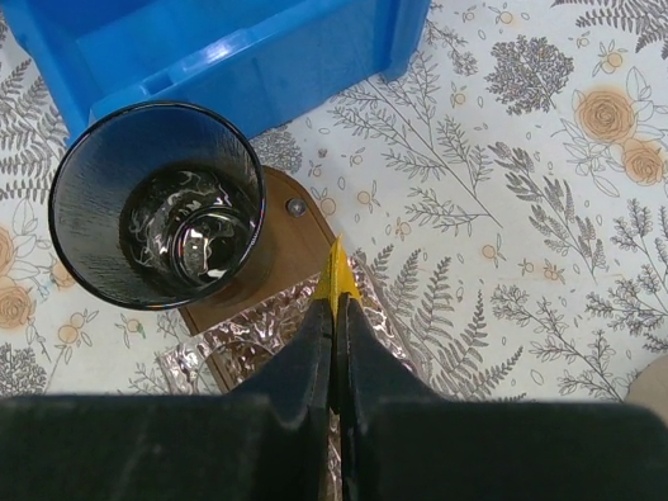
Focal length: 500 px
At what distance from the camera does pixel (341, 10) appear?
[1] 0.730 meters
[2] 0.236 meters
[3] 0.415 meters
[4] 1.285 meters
2
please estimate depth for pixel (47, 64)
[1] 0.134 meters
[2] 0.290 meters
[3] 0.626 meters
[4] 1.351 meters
2
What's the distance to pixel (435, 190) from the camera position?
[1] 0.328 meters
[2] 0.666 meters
1
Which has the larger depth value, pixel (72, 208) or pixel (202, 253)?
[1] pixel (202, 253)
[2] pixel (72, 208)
1
